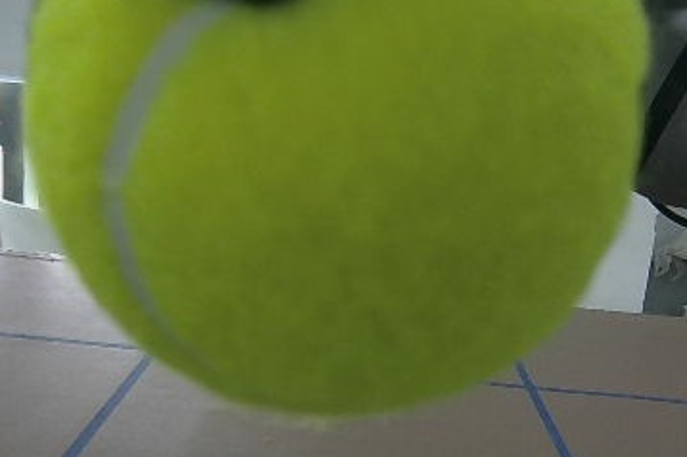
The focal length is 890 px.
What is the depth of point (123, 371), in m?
0.866
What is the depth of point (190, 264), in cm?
9.7
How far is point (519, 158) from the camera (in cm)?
9.4
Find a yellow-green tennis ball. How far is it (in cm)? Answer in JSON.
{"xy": [332, 135], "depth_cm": 8.5}
